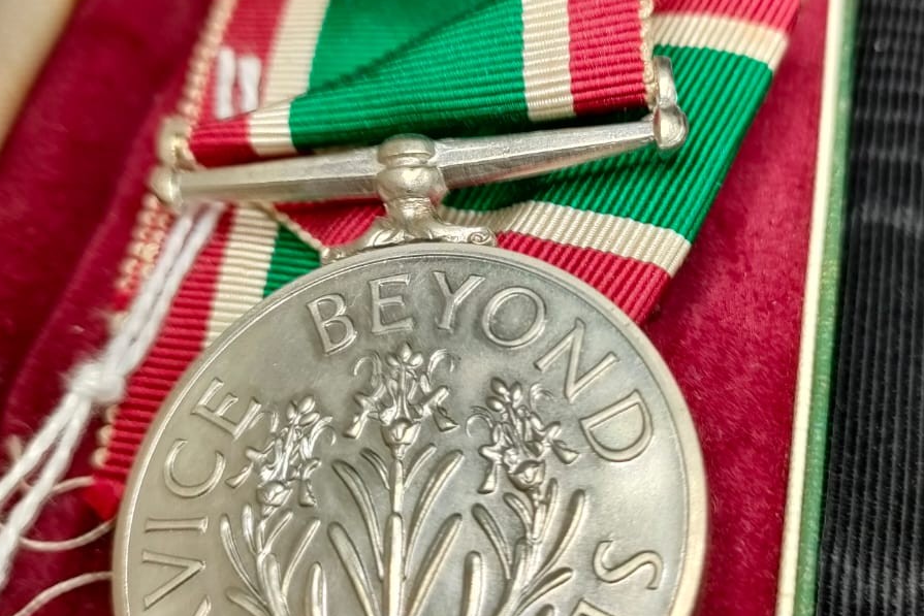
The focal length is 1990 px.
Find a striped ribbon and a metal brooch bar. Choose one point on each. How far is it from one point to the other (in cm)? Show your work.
Striped ribbon: pixel (453, 19), depth ≈ 13.5 cm
Metal brooch bar: pixel (425, 170), depth ≈ 12.4 cm
Gap across the image ≈ 1.1 cm
Depth gap = 13.5 - 12.4 = 1.1 cm
Total distance = √(gap across the image² + depth gap²) = √(1.1² + 1.1²) = 1.6 cm
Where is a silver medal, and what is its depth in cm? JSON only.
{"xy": [409, 544], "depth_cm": 11.3}
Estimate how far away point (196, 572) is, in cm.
11.5
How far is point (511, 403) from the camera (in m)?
0.117
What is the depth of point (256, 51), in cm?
14.5
